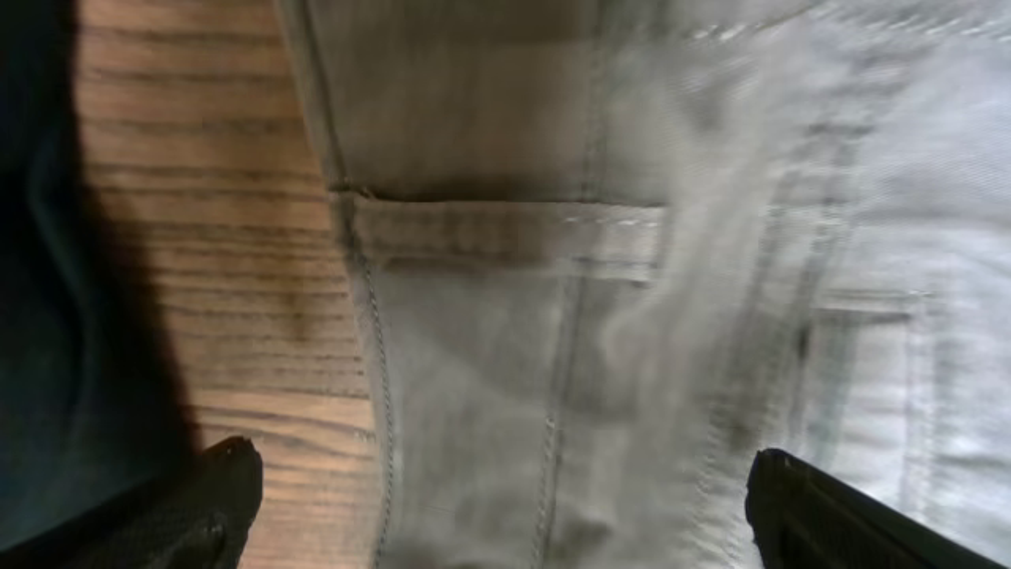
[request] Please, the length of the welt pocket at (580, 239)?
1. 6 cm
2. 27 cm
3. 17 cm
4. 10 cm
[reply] 1.
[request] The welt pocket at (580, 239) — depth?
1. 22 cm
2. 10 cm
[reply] 2.
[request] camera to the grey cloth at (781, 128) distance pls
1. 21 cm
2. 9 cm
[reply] 2.
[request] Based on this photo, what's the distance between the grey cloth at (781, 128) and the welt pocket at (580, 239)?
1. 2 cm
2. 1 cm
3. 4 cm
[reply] 3.
